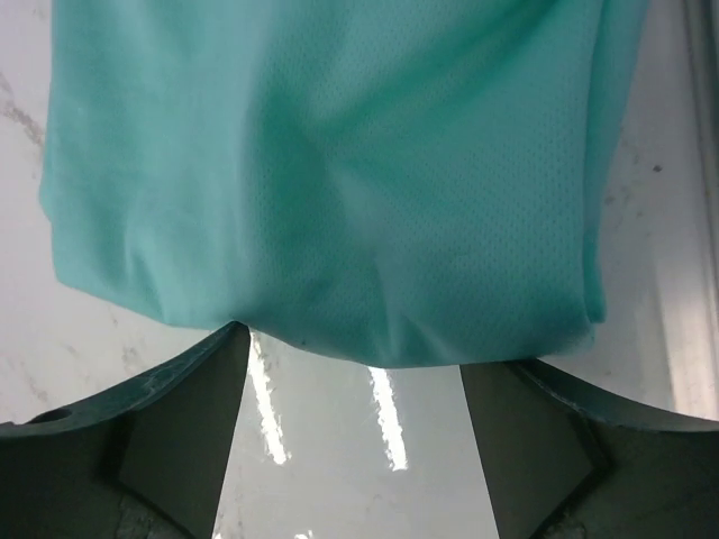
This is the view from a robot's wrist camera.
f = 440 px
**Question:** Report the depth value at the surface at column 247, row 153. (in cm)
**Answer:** around 12.6 centimetres

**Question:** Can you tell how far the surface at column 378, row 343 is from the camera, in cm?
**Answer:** around 13.1 centimetres

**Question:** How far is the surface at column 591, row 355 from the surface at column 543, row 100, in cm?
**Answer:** around 8.3 centimetres

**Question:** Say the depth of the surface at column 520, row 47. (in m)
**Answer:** around 0.104 metres

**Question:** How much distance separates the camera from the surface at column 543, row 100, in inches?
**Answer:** around 4.0 inches

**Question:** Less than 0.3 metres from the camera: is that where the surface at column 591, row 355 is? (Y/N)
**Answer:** Y

